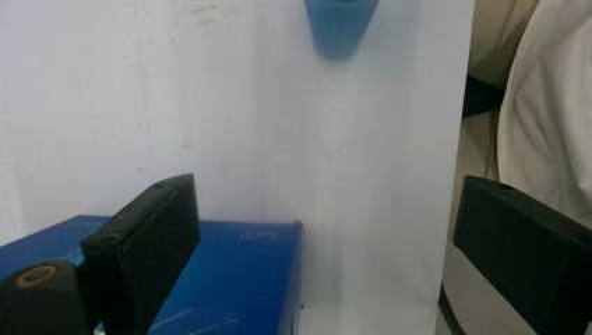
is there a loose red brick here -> no
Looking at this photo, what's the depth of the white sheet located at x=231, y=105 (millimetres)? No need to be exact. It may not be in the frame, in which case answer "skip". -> It's about 284 mm away.
